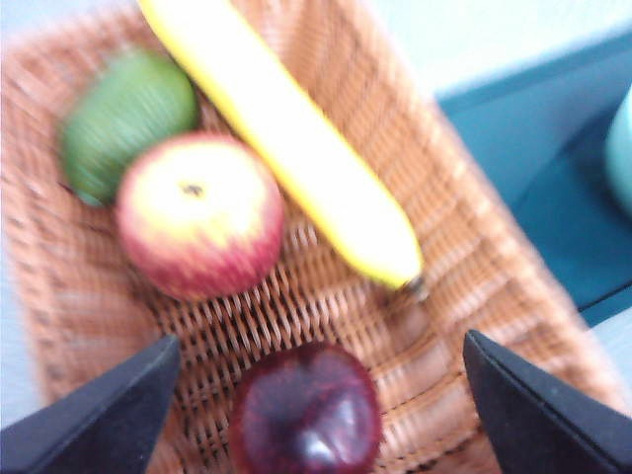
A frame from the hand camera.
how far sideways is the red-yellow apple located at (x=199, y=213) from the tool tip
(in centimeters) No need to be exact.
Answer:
My estimate is 5 cm left.
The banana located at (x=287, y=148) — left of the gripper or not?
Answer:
Yes.
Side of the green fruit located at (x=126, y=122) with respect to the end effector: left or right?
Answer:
Pretty sure it's left.
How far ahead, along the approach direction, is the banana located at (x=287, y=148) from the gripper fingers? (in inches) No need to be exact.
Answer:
Roughly 4 in ahead of the tips.
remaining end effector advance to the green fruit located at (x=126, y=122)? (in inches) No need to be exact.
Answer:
Something like 4 in.
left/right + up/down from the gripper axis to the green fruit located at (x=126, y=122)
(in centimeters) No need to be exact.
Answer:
It's 9 cm left and 5 cm up in the gripper's frame.
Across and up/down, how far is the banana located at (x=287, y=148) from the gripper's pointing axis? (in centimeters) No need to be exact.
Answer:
To line the gripper up with the banana located at (x=287, y=148) in its own frame, it should move 2 cm left and 4 cm up.
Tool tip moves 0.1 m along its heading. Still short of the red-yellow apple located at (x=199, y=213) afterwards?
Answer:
No.
